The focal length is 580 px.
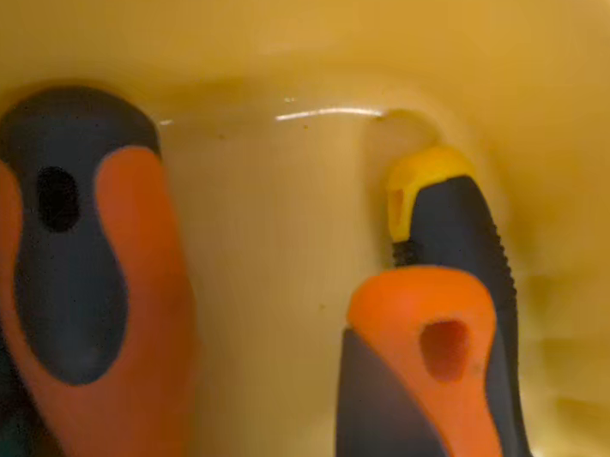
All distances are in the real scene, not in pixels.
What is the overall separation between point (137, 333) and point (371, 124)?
7.4cm

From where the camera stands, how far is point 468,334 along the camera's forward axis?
69mm

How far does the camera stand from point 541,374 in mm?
140

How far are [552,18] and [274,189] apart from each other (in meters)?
0.072

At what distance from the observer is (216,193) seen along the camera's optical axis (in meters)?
0.143

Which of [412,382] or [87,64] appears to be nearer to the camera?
[412,382]

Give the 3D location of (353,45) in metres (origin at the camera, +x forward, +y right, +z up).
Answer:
(0.125, 0.011, 0.035)

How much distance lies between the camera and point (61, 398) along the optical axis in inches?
4.22

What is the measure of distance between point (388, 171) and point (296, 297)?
38 mm

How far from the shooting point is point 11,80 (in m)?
0.110

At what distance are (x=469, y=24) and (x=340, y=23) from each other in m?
0.025

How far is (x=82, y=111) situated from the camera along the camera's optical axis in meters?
0.111

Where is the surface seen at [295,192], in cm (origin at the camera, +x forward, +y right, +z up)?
(14.5, -0.1, 0.8)

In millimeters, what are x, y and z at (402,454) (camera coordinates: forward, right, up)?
(67, 12, -26)

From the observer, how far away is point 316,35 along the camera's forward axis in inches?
4.72

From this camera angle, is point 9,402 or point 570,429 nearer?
point 9,402

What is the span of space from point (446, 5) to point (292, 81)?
40mm

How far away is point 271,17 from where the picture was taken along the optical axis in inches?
4.40

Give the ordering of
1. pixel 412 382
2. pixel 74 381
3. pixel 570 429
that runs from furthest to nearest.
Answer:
pixel 570 429 > pixel 74 381 > pixel 412 382

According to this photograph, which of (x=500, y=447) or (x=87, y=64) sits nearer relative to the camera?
(x=500, y=447)

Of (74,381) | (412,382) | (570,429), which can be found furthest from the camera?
(570,429)

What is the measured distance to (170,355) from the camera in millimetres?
112

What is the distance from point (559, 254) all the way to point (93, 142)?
0.317 feet
